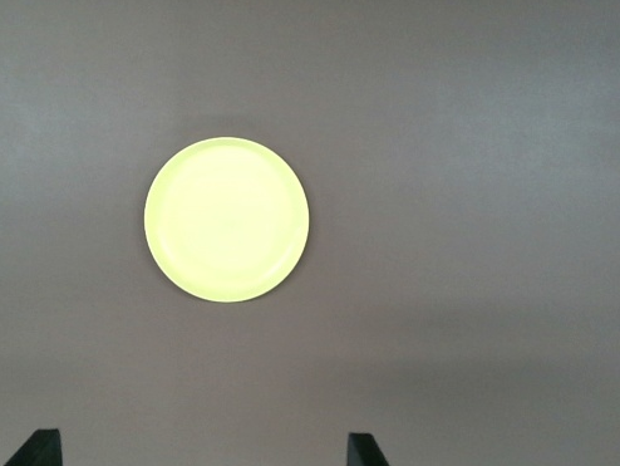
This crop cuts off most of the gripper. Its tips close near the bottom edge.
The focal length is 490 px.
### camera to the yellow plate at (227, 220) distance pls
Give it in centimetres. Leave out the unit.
55.6

